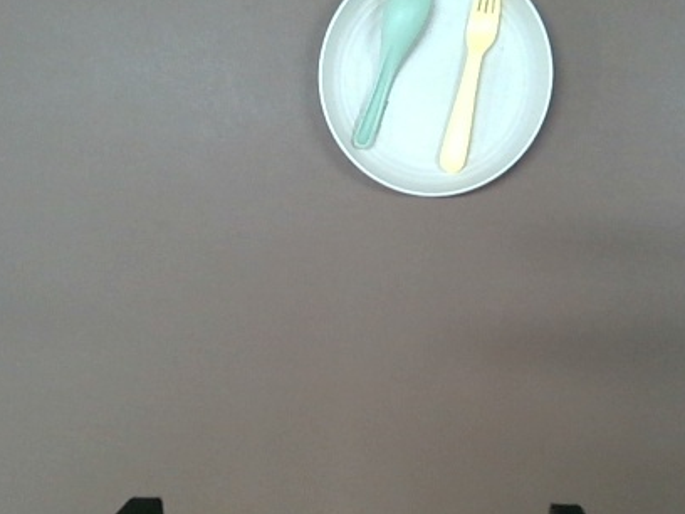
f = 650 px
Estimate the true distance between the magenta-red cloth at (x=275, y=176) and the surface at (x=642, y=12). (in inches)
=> I can't find the magenta-red cloth in this picture.
i need the depth for the surface at (x=131, y=2)
(in inches)
=> 24 inches
Where in the image can you see the plate?
=> (x=427, y=120)
